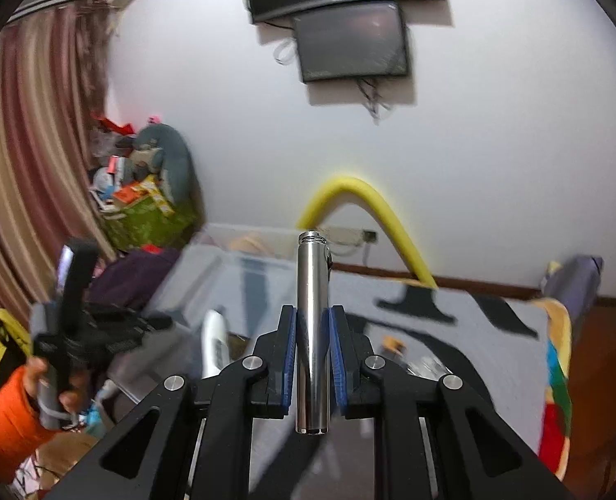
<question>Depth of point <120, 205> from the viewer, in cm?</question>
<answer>106.7 cm</answer>
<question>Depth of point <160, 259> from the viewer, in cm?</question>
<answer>58.2 cm</answer>
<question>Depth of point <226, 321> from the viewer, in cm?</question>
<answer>31.8 cm</answer>
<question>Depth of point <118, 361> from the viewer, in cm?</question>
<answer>27.9 cm</answer>
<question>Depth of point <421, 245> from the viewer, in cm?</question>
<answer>109.8 cm</answer>
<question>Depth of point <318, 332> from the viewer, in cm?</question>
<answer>10.4 cm</answer>
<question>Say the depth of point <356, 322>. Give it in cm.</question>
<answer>28.9 cm</answer>
